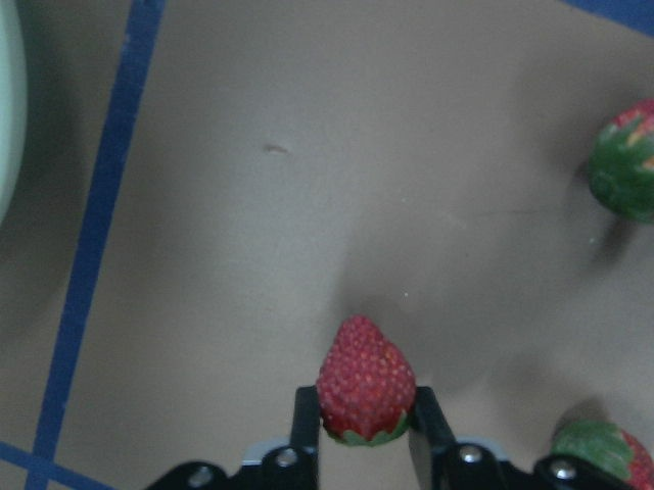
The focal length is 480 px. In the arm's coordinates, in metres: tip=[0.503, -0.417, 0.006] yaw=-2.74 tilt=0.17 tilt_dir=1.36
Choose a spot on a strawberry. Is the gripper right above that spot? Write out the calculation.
Strawberry: pixel (366, 380)
Going straight down, the gripper lands at: (365, 398)
Offset right in the image ≈ 0.000 m
Offset up in the image ≈ 0.024 m
Image right, in the arm's axes = (cos(yaw), sin(yaw)) = (cos(-2.74), sin(-2.74)) = (-0.920, -0.391)
Image up, in the arm's axes = (-sin(yaw), cos(yaw)) = (0.391, -0.920)
Move = offset right * image right + offset up * image up = 0.000 * (-0.920, -0.391) + 0.024 * (0.391, -0.920) = (0.009, -0.022) m
Target = tip + move = (0.503, -0.417) + (0.009, -0.022) = (0.512, -0.439) m
Distance to move = sqrt(0.009^2 + (-0.022)^2) = 0.024 m
Lined up (within 0.02 m)? 0.024 >= 0.02, so no
